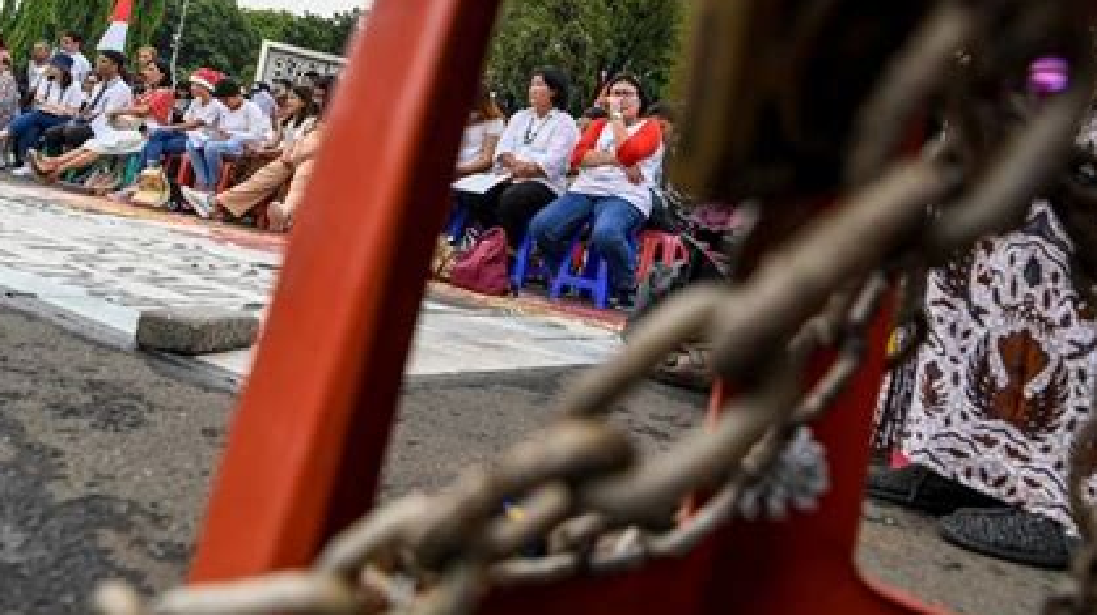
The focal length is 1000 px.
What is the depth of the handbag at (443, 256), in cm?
537.3
